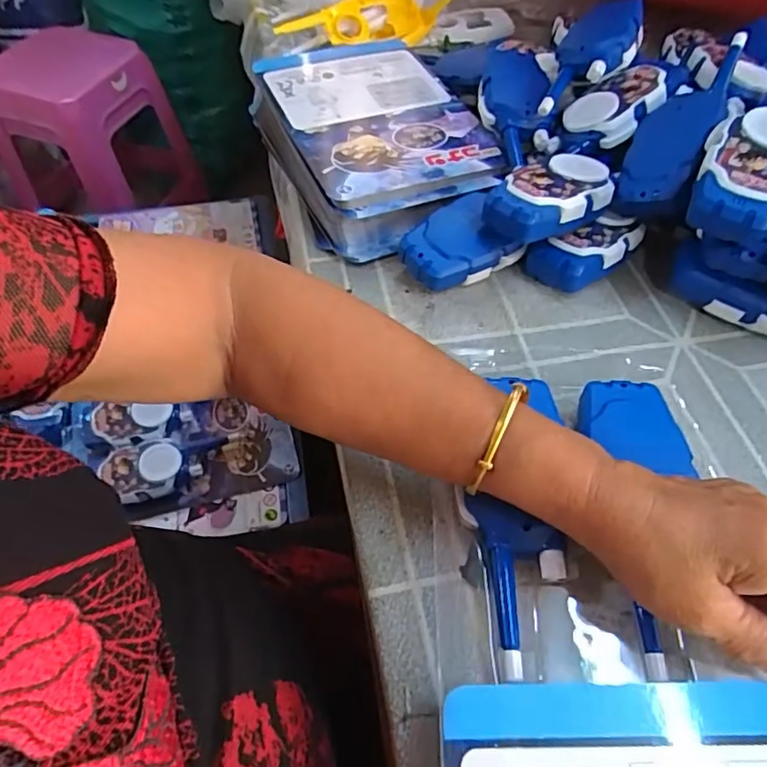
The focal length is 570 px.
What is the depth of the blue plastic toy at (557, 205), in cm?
43.8
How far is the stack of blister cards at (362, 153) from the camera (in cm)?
54.4
